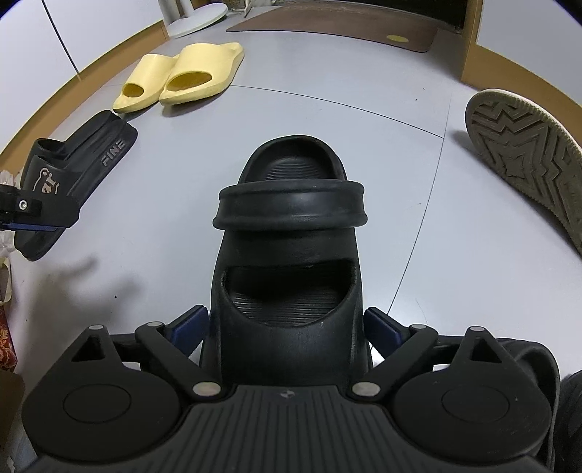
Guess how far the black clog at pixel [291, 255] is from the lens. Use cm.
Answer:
Roughly 11.0 centimetres
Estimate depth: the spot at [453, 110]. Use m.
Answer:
Roughly 0.311 metres
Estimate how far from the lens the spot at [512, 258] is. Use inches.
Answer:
Roughly 7.8 inches
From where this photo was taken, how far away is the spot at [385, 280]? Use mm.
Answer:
Roughly 207 millimetres
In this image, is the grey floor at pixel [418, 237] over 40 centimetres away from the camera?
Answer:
No
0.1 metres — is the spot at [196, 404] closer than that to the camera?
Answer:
Yes
